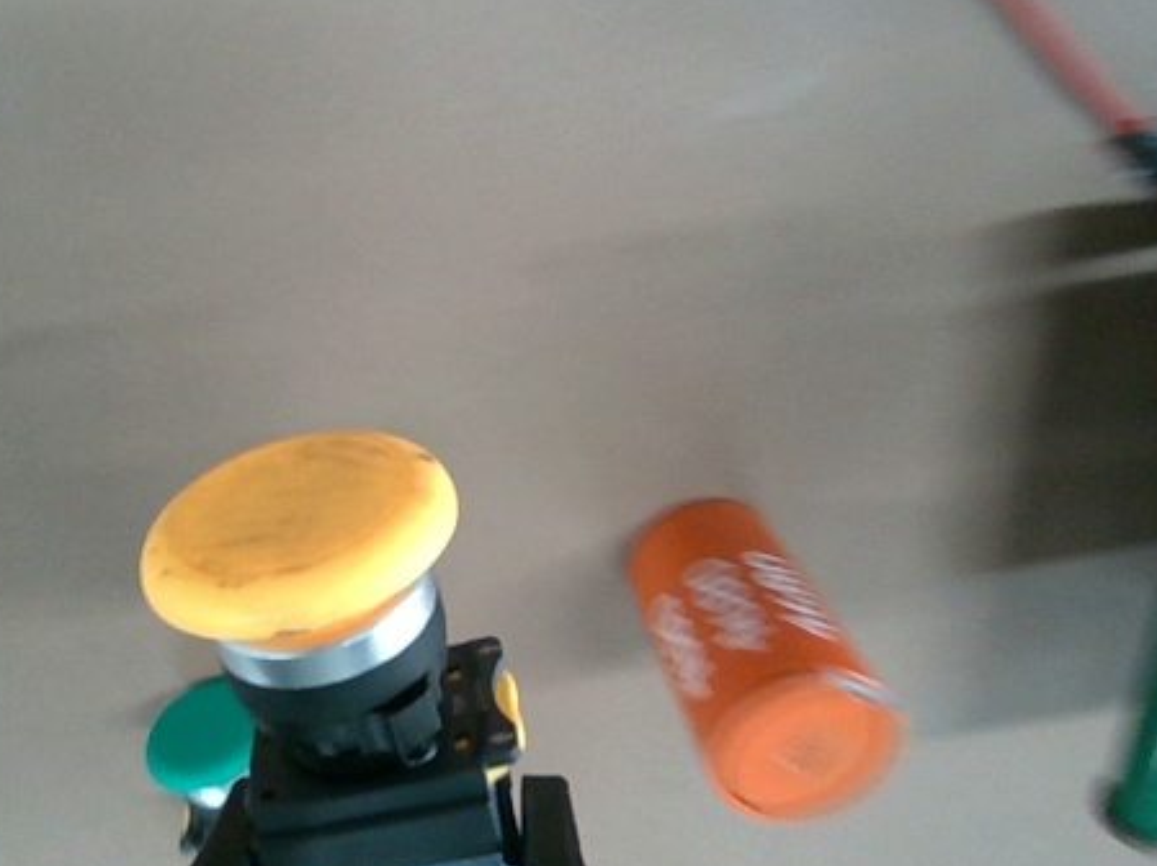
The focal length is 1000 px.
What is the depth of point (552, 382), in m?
0.264
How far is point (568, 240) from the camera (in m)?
0.245
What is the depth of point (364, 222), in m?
0.237
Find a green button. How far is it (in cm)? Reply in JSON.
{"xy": [202, 738], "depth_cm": 28.0}
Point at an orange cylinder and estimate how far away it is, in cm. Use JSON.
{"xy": [797, 728], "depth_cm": 22.7}
